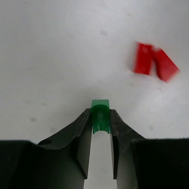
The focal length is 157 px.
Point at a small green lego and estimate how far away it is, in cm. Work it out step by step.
Position in the image: (100, 116)
Edges: (100, 99), (100, 130)
Apparent size = 130 - 99 = 31 px
Real size ≈ 3.1 cm
Depth = focal length * real size / apparent size = 157 * 3.1 / 31 = 15.7 cm
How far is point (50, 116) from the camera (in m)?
0.189
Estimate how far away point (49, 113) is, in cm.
18.8
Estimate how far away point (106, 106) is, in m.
0.138
